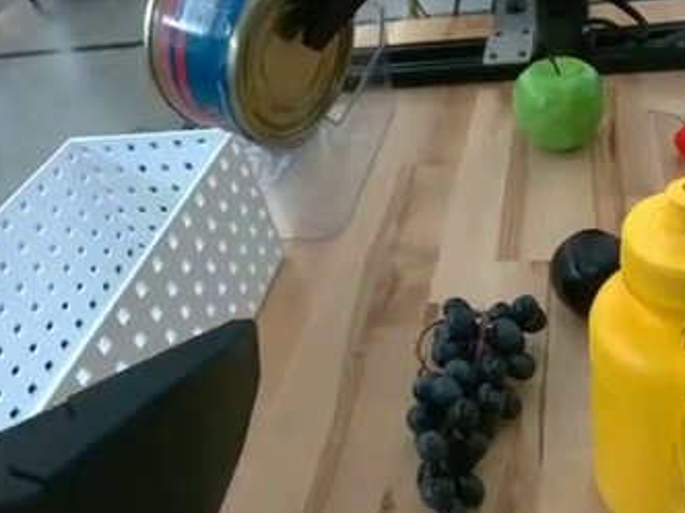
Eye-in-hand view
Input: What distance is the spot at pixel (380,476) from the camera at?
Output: Around 15.4 inches.
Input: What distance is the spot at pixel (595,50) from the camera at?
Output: Around 26.1 inches.
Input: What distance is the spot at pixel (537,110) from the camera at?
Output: Around 21.7 inches.
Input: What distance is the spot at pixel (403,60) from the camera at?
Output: Around 29.7 inches.
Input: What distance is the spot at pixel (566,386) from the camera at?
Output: Around 15.7 inches.
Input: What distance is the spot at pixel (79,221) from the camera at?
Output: Around 21.3 inches.
